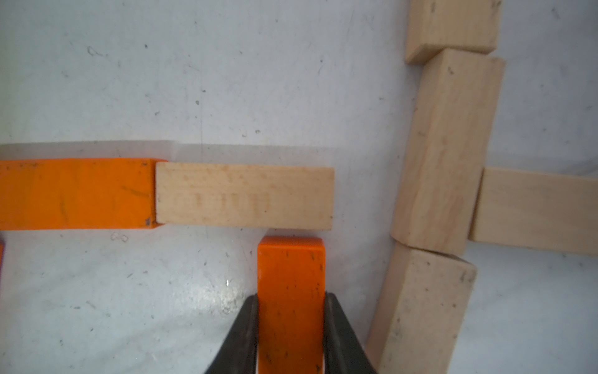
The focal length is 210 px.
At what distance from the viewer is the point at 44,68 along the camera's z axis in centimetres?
10.0

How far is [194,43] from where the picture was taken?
0.321ft

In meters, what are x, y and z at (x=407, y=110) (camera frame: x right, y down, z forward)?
(0.054, -0.033, 0.097)

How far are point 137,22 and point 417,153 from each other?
139mm

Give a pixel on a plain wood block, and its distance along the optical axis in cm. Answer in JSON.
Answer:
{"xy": [245, 197], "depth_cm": 8.9}

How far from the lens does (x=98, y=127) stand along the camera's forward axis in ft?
0.332

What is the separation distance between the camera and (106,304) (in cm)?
10.5

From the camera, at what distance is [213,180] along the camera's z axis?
3.50 inches

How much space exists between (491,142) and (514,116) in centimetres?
1.5

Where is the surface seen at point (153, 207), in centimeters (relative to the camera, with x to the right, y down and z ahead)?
(-6.0, 0.8, 9.1)

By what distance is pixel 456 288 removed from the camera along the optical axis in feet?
0.287

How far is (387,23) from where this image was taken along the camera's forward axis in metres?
0.096

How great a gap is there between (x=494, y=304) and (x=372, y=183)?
8.1cm

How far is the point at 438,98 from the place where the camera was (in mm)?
84

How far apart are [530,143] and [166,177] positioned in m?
0.165
